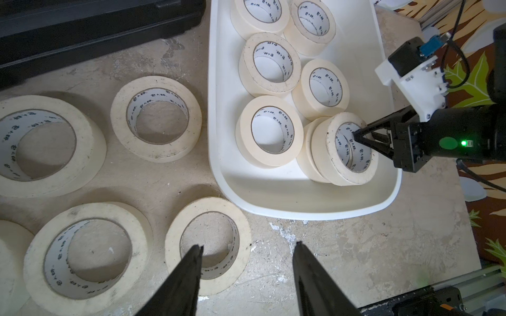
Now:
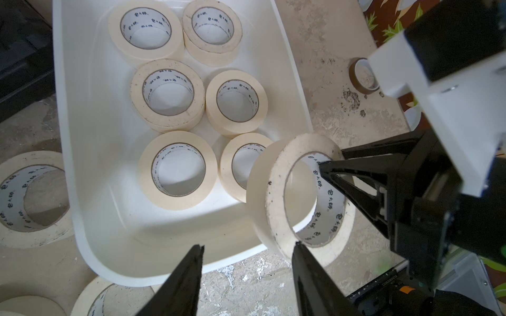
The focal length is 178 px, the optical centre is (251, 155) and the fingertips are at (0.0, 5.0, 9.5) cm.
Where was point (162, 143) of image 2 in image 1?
[262, 103]
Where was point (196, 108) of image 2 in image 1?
[293, 82]
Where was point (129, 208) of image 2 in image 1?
[220, 153]
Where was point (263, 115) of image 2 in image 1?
[344, 107]
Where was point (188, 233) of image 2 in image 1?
[264, 191]
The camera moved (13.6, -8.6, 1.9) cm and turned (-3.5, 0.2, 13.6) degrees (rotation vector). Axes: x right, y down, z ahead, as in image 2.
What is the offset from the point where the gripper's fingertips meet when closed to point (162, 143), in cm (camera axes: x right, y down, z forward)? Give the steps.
In image 1: (262, 103)
Lens distortion: small
Corrected for the turn = (262, 103) rotated by (3.5, -0.2, -13.6) degrees = (248, 90)
Parallax in x = 248 − 162 = 86 px
Pixels from centre = 248 − 251 = -3 px
Depth = (focal length × move right − pixels from centre × move ahead) ÷ parallax = (178 × 13.6 − (-3) × 1.9) ÷ 86 = (2420.8 − (-5.7)) ÷ 86 = 2426.5 ÷ 86 = 28.2 cm
Right of the camera ≈ -14.1 cm
Down from the camera ≈ -1.7 cm
From the fingertips = (right, down, depth) − fingertips = (-14.1, -1.7, 28.2) − (0.0, 5.0, 9.5) = (-14.1, -6.7, 18.7) cm
Is that point where the fingertips would close? no
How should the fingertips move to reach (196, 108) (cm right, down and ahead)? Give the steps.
In image 1: (293, 82)
Lens distortion: small
Corrected for the turn = (293, 82) rotated by (3.5, -0.2, -13.6) degrees = (273, 61)
Parallax in x = 273 − 196 = 77 px
Pixels from centre = 273 − 251 = 22 px
Depth = (focal length × move right − pixels from centre × move ahead) ÷ parallax = (178 × 13.6 − 22 × 1.9) ÷ 77 = (2420.8 − 41.8) ÷ 77 = 2379 ÷ 77 = 30.9 cm
Right of the camera ≈ -9.4 cm
Down from the camera ≈ -7.7 cm
From the fingertips = (right, down, depth) − fingertips = (-9.4, -7.7, 30.9) − (0.0, 5.0, 9.5) = (-9.4, -12.7, 21.4) cm
Is that point where the fingertips would close? no
